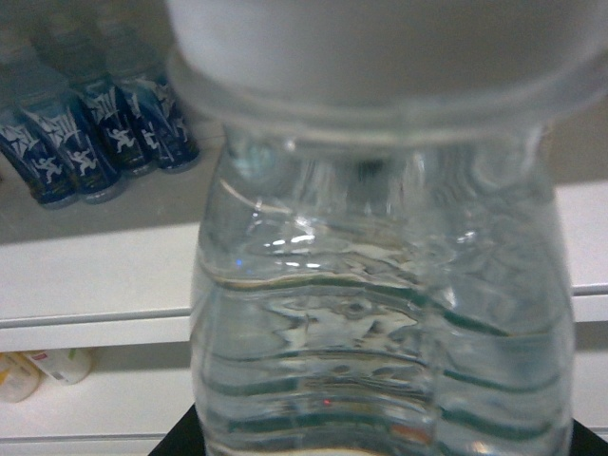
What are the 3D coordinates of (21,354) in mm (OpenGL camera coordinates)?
(-501, -203, -653)

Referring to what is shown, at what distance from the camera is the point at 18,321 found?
1.312 ft

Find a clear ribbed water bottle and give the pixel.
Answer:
(381, 313)

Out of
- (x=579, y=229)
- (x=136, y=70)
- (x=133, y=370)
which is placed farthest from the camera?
(x=133, y=370)

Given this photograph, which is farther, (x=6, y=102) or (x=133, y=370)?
(x=133, y=370)

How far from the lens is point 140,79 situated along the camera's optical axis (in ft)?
1.596

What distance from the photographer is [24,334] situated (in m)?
0.401

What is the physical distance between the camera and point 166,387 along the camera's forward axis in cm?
64.8

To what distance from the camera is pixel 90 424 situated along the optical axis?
0.623m

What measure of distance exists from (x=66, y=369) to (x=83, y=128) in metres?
0.418

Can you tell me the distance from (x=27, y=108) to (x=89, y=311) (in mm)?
279

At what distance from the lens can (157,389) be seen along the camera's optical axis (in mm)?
650

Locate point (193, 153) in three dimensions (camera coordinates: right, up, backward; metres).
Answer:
(-0.178, 0.127, -0.573)

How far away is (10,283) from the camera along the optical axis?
1.486 ft

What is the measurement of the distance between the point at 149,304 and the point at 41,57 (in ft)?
1.132

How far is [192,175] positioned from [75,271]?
0.698ft

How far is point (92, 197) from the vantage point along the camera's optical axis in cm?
54.7

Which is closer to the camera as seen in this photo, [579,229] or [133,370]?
[579,229]
